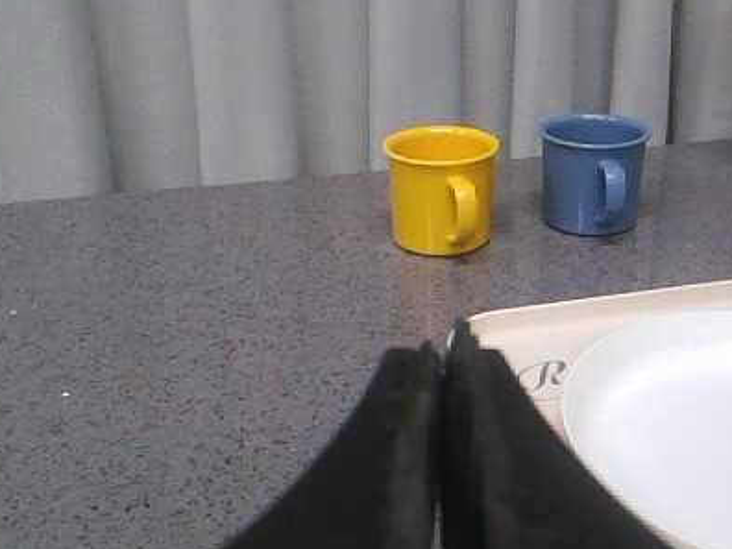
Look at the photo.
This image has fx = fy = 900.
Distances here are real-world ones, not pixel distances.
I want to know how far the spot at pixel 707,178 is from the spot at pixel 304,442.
around 44.4 centimeters
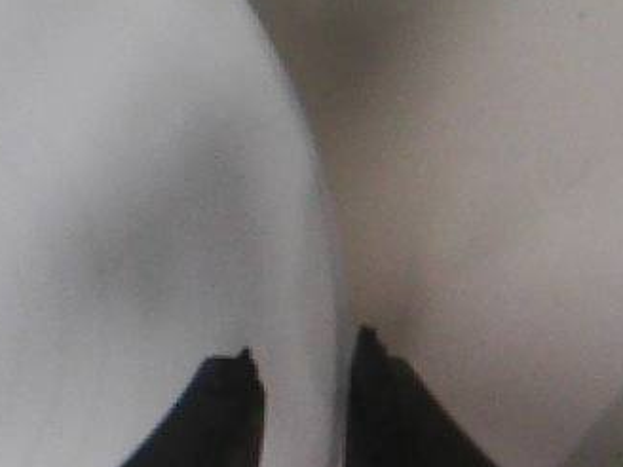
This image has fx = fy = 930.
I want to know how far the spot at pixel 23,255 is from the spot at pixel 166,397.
around 3.4 centimeters
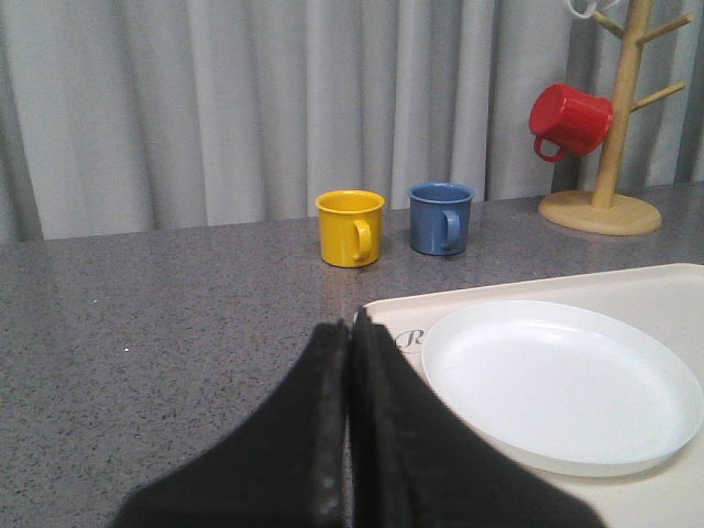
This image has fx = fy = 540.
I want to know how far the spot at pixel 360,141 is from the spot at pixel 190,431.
around 48.4 centimeters
